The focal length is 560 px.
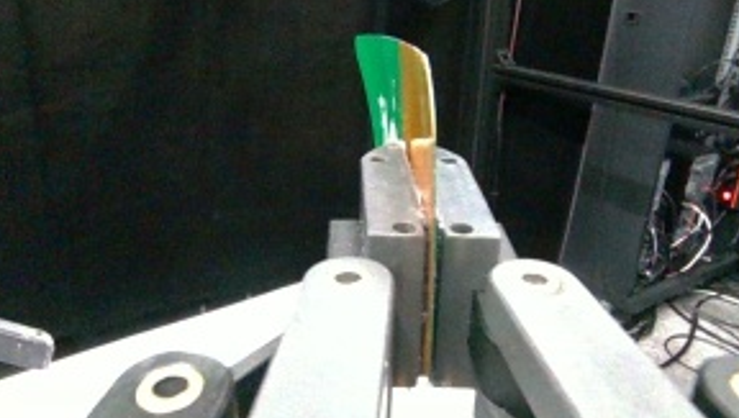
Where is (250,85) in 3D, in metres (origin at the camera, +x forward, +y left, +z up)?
(1.207, 0.263, 0.271)

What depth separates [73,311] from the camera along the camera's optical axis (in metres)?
1.18

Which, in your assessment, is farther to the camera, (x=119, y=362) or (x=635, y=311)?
(x=635, y=311)

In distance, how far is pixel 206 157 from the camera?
1.22m

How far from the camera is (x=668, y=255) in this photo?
5.607 feet

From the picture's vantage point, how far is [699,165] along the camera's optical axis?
1689mm

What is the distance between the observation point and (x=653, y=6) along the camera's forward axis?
1306 mm

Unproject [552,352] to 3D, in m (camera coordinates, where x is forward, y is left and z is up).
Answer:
(0.060, -0.019, -0.015)

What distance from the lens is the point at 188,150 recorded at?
1.19 metres

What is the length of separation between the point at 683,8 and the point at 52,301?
152.9 centimetres

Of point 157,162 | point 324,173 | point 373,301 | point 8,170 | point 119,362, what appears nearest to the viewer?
point 373,301

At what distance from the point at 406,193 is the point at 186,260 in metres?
1.26

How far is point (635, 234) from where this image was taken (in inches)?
60.01

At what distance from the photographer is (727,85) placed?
5.513ft

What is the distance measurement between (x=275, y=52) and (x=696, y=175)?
1.31m

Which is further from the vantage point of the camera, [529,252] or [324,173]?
[529,252]

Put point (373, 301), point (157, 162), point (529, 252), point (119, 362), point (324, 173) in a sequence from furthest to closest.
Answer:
point (529, 252) > point (324, 173) > point (157, 162) > point (119, 362) > point (373, 301)

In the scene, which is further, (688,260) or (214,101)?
(688,260)

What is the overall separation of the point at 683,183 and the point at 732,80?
1.144 feet

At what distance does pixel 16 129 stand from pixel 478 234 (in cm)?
114.8

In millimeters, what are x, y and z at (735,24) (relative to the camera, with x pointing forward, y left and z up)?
(1627, -1085, 549)

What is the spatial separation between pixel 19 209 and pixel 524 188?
119.8cm

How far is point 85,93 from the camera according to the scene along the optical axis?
40.99 inches
